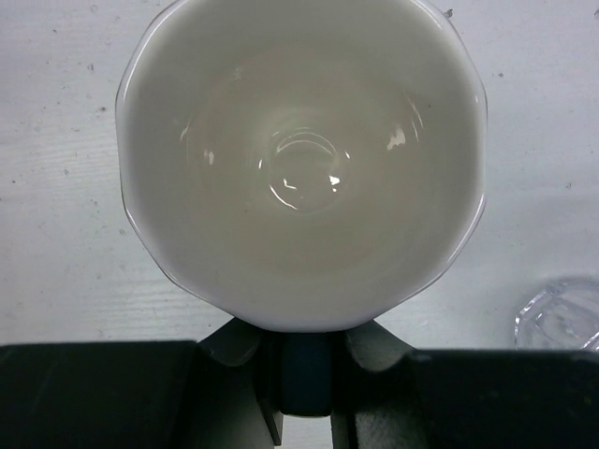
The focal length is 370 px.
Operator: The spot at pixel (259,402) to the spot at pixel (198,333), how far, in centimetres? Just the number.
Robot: 15.4
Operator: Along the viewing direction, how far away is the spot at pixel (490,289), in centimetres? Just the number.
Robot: 20.8
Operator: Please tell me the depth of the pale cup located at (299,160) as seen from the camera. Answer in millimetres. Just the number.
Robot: 127
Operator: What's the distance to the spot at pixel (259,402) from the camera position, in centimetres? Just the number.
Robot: 6.5
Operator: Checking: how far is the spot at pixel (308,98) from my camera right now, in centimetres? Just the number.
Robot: 10.7
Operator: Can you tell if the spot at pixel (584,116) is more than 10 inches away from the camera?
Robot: no
